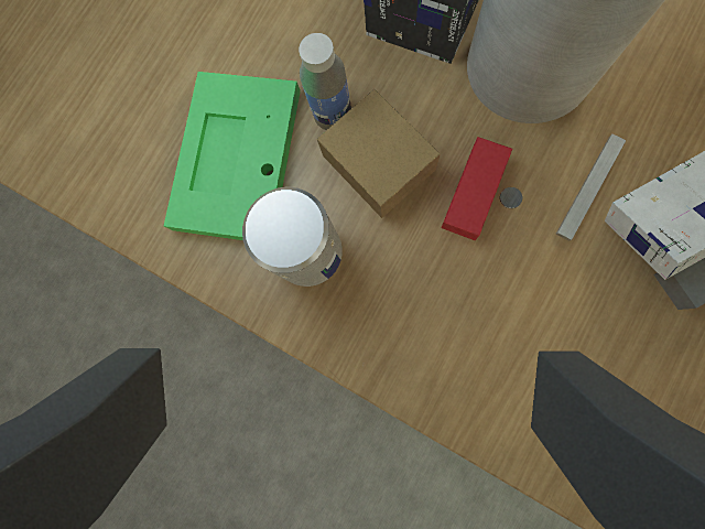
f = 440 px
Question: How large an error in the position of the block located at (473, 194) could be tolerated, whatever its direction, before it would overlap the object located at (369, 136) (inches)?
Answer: 1.1 inches.

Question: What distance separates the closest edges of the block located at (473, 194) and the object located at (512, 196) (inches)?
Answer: 0.3 inches.

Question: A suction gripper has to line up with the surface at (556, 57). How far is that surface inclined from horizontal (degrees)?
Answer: 90°.

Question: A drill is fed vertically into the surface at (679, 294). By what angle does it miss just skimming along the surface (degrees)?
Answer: 1°.

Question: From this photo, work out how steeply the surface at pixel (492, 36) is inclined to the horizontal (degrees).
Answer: 90°.

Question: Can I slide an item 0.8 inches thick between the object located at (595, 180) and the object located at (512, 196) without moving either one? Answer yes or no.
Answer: Yes.

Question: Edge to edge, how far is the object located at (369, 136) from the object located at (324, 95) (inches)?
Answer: 0.4 inches.

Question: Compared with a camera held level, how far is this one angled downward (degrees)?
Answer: 80°.

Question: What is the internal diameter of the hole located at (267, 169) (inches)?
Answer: 0.6 inches.

